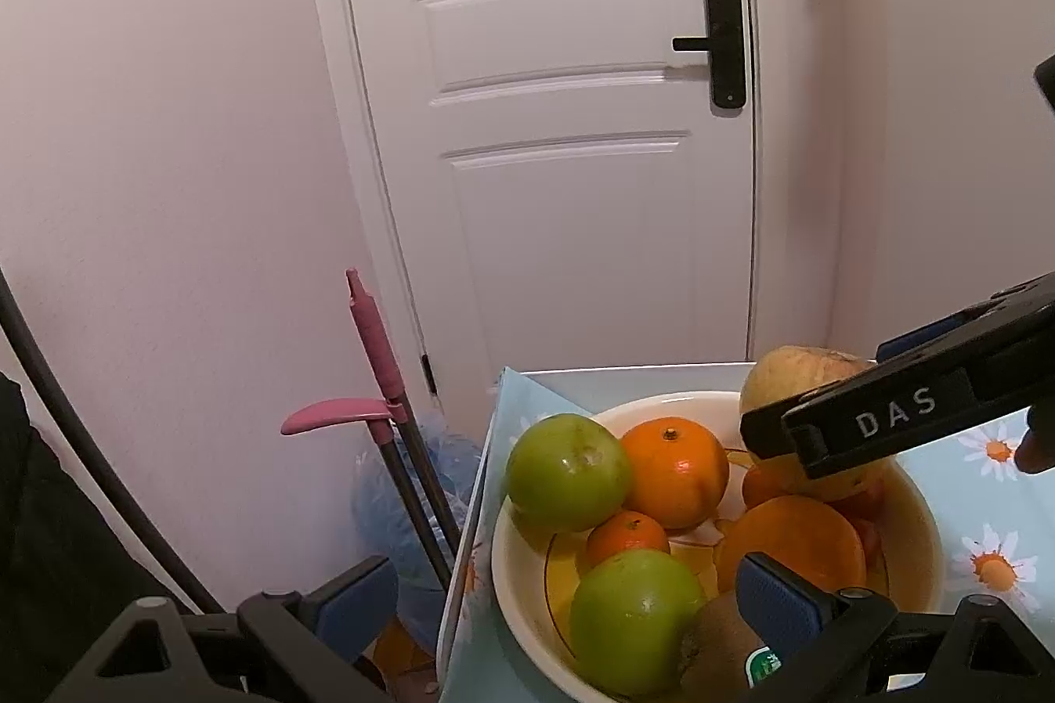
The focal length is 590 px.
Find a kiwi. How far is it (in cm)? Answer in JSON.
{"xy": [720, 641], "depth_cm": 16.8}
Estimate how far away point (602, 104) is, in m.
0.99
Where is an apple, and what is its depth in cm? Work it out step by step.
Location: (567, 472)
Endpoints: (517, 509), (616, 438)
Span in pixels = √((616 - 517)² + (509 - 438)²) = 122 px
Actual span ≈ 5.2 cm
Distance from the camera = focal length · actual span / span in pixels = 590 · 5.2 / 122 = 25.1 cm
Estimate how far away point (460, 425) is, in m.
1.50
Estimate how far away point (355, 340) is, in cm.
114.3
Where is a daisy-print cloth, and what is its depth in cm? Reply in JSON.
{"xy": [1011, 535], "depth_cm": 25.0}
